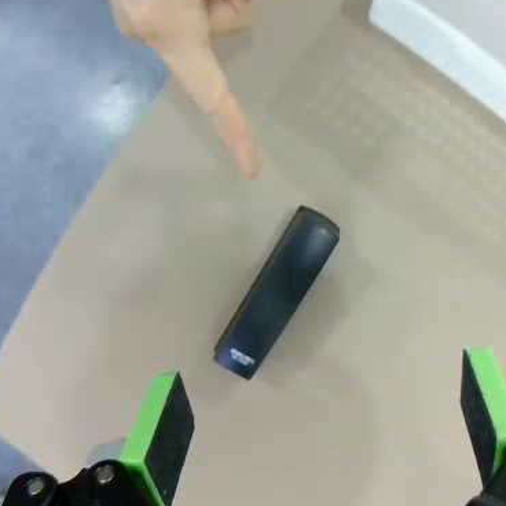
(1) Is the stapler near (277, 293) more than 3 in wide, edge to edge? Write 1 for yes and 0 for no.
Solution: 0
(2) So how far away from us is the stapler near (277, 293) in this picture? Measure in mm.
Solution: 297
